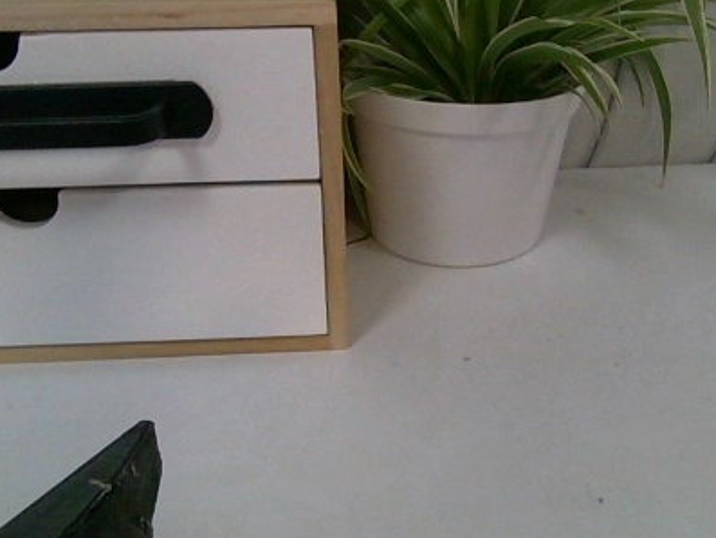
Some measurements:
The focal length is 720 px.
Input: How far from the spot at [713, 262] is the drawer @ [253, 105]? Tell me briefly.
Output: Around 37.3 centimeters, point to point.
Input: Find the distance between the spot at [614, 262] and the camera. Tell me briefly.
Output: About 54.0 centimeters from the camera.
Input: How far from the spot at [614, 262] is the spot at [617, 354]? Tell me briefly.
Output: Just about 11.9 centimeters.
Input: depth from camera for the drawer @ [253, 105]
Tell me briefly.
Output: Looks like 36.5 centimeters.
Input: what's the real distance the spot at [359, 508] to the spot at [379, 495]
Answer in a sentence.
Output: The distance is about 1.2 centimeters.
